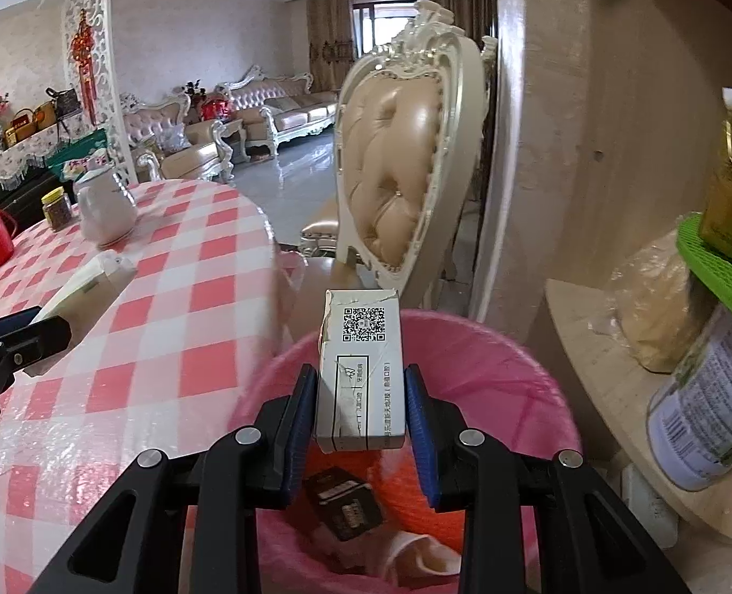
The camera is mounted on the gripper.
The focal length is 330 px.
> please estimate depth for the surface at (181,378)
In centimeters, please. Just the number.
25.2
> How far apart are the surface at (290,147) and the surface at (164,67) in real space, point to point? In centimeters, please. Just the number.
215.7
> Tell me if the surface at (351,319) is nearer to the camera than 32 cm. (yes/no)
Yes
